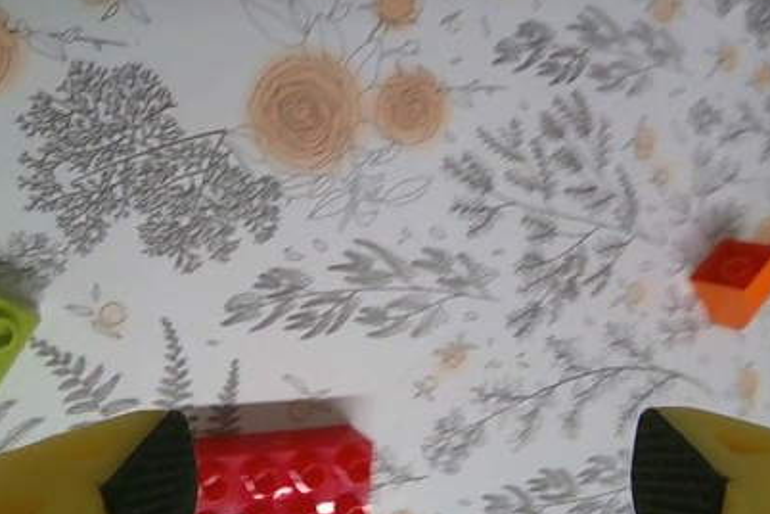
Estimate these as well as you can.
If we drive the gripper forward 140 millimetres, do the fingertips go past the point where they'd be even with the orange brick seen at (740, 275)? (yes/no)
no

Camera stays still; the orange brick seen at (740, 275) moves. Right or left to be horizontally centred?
left

